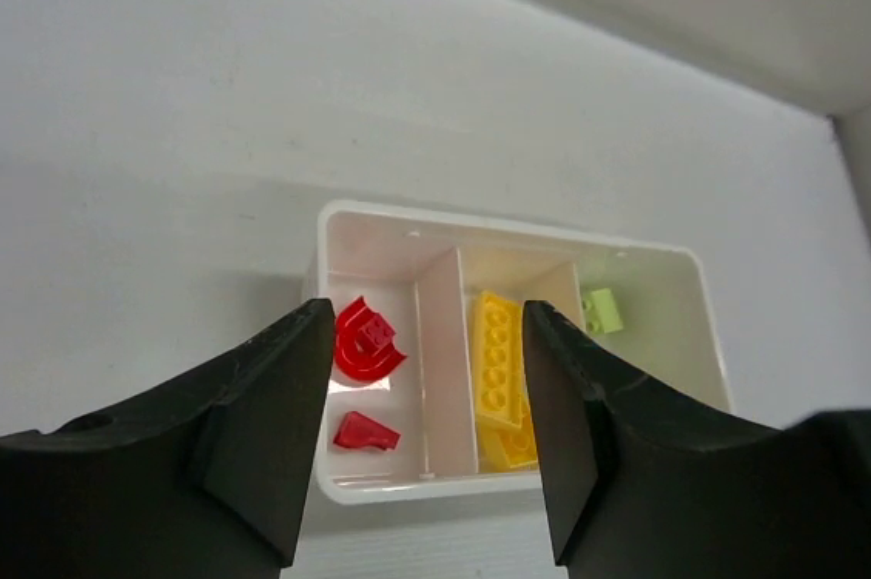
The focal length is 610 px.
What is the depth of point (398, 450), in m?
0.363
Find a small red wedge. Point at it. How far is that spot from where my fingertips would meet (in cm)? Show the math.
Where the fingertips would meet: pixel (436, 313), depth ~ 14.9 cm
Small red wedge: pixel (364, 433), depth ~ 34.7 cm
Forward = object depth - fingertip depth = 34.7 - 14.9 = 19.8 cm
Right of the fingertips ~ -4.9 cm
Down from the fingertips ~ 9.1 cm
Straight-line distance = sqrt(forward**2 + right**2 + down**2) = sqrt(19.8**2 + (-4.9)**2 + 9.1**2) = 22.3 cm
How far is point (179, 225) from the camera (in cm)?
35.6
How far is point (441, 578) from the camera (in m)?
0.350
